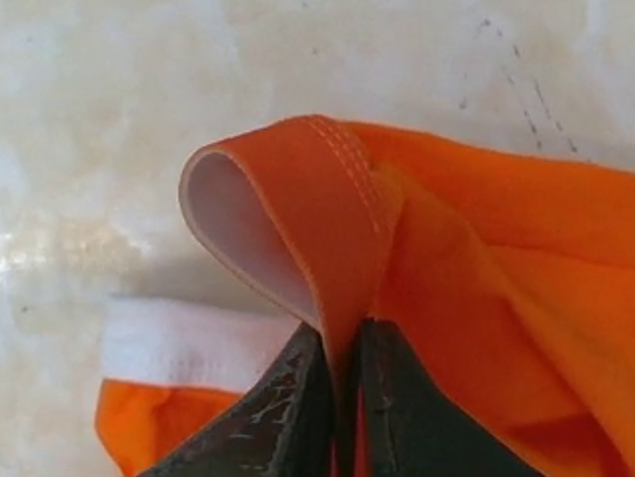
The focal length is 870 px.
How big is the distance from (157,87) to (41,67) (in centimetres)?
2.6

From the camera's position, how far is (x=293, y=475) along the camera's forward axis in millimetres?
92

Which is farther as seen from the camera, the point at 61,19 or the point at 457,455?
the point at 61,19

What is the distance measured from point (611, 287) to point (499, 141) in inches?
1.77

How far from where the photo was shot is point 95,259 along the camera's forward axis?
19.9 centimetres

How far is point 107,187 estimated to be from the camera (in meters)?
0.20

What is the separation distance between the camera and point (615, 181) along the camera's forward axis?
0.631 feet

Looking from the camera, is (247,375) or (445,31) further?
(445,31)

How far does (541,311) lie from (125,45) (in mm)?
112

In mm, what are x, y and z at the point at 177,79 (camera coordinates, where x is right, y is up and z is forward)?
(-32, 37, 202)

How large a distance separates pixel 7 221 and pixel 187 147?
0.141 ft

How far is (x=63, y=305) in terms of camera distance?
0.20 metres

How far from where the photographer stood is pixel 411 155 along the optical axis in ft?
0.63

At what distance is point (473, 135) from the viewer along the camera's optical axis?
0.685ft

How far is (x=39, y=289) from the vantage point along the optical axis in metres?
0.20

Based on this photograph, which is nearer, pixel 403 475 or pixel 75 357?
pixel 403 475

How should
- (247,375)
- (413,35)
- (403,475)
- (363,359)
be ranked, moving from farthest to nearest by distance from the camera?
(413,35) > (247,375) > (363,359) > (403,475)

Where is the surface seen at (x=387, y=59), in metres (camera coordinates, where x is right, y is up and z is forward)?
(0.017, 0.043, 0.207)

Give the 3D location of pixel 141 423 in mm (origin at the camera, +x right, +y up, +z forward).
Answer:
(-36, -38, 182)

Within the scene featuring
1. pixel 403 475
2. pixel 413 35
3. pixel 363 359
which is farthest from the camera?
pixel 413 35

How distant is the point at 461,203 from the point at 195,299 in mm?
64

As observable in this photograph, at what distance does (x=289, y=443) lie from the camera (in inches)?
3.63

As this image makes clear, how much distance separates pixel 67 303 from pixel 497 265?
0.10 metres
